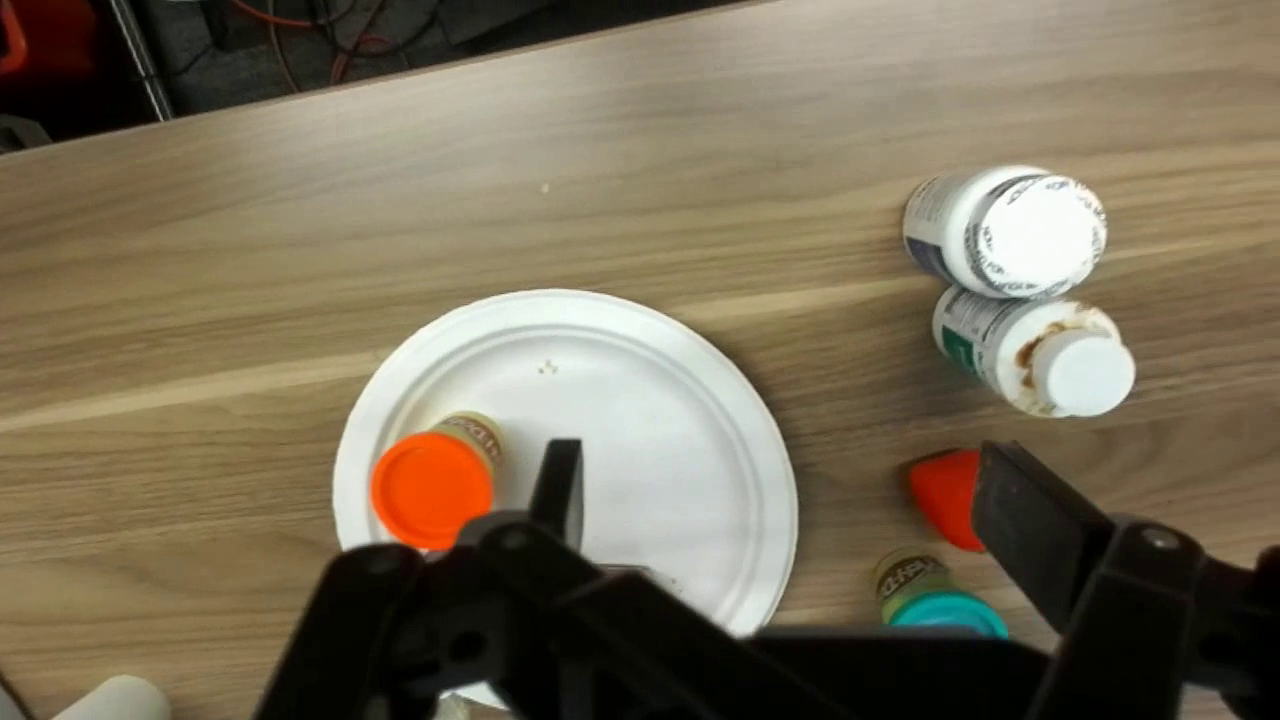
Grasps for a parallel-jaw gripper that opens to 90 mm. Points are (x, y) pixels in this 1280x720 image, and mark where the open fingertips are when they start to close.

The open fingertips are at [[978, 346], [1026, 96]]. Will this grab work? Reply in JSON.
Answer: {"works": false, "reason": "blocked"}

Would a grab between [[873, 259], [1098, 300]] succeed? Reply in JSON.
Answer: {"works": false, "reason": "blocked"}

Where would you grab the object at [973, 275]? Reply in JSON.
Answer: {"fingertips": [[892, 232], [1110, 229]]}

